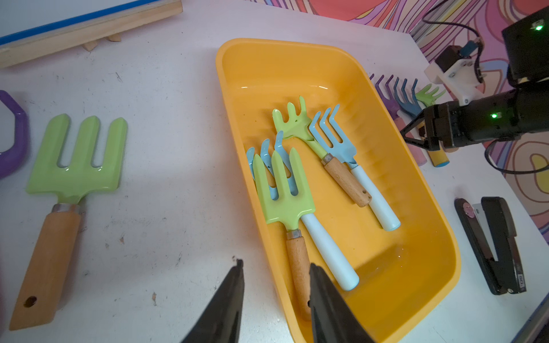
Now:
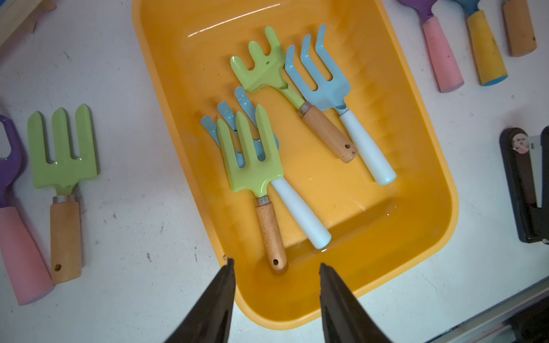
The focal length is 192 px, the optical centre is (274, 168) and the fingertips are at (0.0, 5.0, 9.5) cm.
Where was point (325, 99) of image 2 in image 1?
[339, 155]
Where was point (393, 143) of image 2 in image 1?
[392, 196]
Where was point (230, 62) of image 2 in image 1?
[272, 113]
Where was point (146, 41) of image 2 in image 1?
[226, 77]
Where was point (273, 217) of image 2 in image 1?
[306, 251]
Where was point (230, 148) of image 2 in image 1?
[265, 181]
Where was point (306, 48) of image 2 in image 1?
[324, 117]
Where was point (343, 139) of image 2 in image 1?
[360, 186]
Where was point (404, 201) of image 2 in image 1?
[407, 248]
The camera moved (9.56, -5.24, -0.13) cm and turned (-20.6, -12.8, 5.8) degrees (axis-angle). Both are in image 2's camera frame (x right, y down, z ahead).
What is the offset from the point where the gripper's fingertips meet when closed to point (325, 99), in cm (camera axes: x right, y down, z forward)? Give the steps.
In image 1: (339, 155)
Lens distortion: small
Corrected for the turn = (339, 155) rotated by (20.6, 12.8, -5.8) degrees = (397, 63)
Disparity in x = 397 - 325 = 72 px
Pixels from centre = 397 - 274 = 123 px
Depth = (focal length × move right - pixels from centre × move ahead) / disparity = (192 × 9.56 - 123 × (-0.13)) / 72 = (1835.52 - (-15.99)) / 72 = 1851.51 / 72 = 25.7 cm
Right of the camera ≈ 6.8 cm
Down from the camera ≈ -8.7 cm
Offset = (right, down, depth) - fingertips = (6.8, -8.7, 25.7) - (0.0, 5.0, 9.5) = (6.8, -13.7, 16.2) cm
Would closing now pinch that exact spot? no
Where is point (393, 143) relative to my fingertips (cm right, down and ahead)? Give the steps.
In image 1: (392, 196)
Lens distortion: small
Corrected for the turn = (392, 196) rotated by (20.6, 12.8, -5.8) degrees = (466, 107)
Disparity in x = 466 - 393 = 73 px
Pixels from centre = 466 - 274 = 192 px
Depth = (focal length × move right - pixels from centre × move ahead) / disparity = (192 × 9.56 - 192 × (-0.13)) / 73 = (1835.52 - (-24.96)) / 73 = 1860.48 / 73 = 25.5 cm
Right of the camera ≈ 15.7 cm
Down from the camera ≈ -3.1 cm
Offset = (right, down, depth) - fingertips = (15.7, -3.1, 25.5) - (0.0, 5.0, 9.5) = (15.7, -8.1, 16.0) cm
Would closing now pinch that exact spot? no
